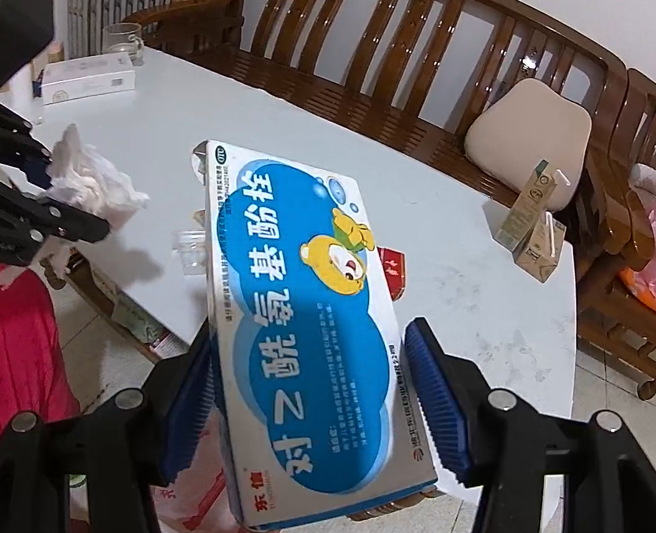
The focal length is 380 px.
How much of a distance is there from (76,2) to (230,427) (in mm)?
1487

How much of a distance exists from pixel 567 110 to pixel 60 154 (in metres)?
1.320

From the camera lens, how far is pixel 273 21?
136.5 centimetres

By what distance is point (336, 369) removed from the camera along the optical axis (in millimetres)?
105

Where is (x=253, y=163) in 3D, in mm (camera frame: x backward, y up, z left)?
(-129, 36, 26)

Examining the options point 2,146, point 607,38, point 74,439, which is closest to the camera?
point 74,439

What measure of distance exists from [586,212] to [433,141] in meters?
0.575

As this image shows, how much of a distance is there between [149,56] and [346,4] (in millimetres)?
933

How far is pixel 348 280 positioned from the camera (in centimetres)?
12.4

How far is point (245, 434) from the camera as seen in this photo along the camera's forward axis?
0.284ft

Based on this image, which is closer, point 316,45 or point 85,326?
point 85,326

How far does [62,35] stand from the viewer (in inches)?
38.00

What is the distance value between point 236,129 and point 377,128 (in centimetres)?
76.2

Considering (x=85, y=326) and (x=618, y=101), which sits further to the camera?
(x=618, y=101)

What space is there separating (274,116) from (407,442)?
614 millimetres

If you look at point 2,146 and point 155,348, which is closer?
point 2,146

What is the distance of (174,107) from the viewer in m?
0.574

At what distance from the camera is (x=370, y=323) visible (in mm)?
119

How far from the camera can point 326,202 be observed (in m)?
0.137

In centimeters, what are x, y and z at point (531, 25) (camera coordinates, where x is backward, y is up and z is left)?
(-101.8, 82.9, -73.2)

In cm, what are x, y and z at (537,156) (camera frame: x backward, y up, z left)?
(-102.7, 32.5, -65.3)

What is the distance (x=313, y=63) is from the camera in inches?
55.49

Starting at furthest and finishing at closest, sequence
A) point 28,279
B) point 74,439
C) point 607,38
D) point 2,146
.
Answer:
1. point 607,38
2. point 28,279
3. point 2,146
4. point 74,439
